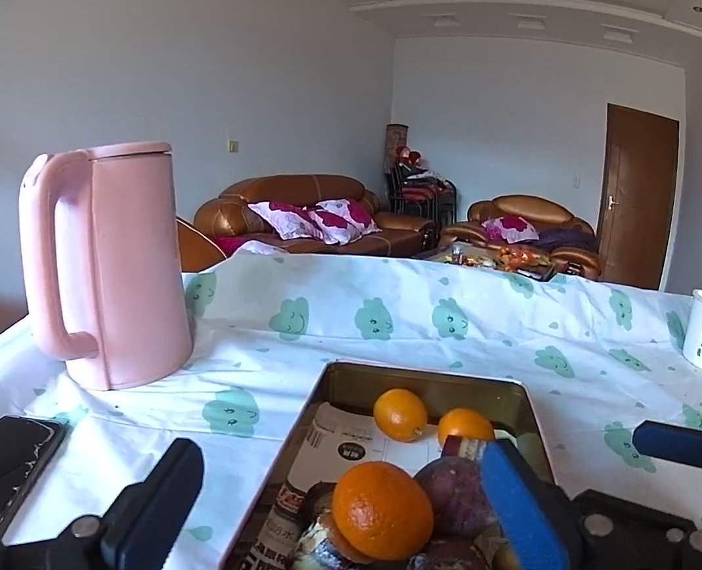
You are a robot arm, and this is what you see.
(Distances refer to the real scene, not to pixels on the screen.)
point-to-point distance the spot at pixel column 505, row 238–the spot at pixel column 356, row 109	2.09 metres
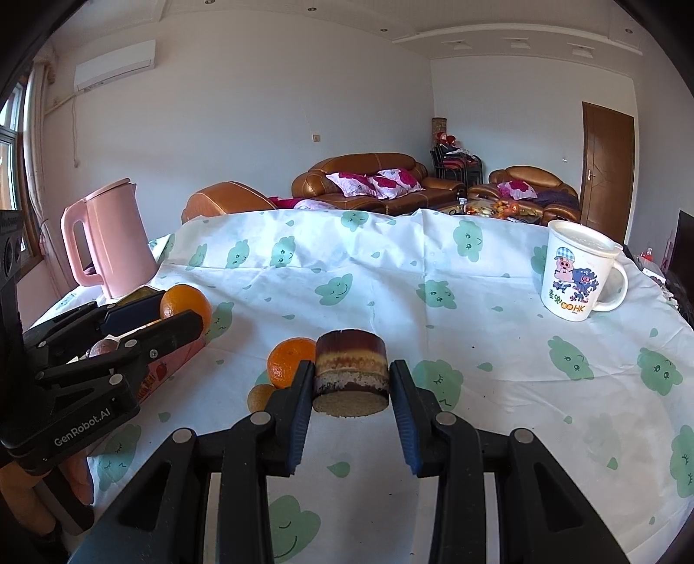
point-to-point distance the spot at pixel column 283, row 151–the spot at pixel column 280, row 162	0.13 metres
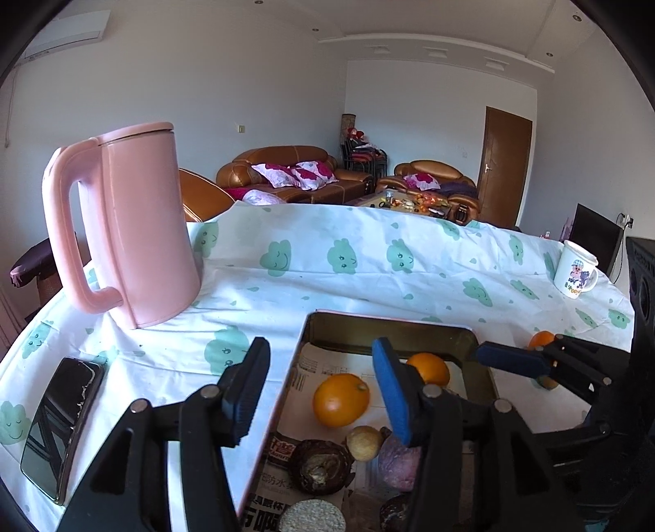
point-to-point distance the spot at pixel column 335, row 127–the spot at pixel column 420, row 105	1.59 metres
